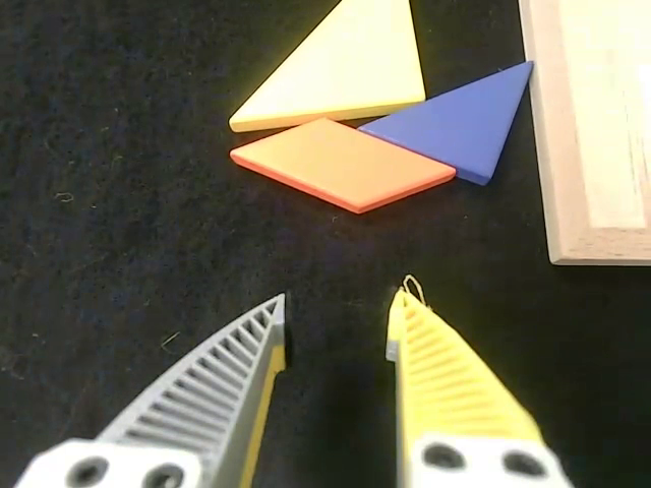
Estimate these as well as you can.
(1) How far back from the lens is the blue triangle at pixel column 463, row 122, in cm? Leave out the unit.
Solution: 15.6
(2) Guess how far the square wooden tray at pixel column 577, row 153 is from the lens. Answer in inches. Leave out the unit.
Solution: 6.0
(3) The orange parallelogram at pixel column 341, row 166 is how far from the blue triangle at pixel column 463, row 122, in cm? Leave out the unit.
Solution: 4.4
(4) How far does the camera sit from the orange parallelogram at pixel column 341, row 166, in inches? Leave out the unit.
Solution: 6.0
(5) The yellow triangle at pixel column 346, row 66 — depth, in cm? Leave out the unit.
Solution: 16.4
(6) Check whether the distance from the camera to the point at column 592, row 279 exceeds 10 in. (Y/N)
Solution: N
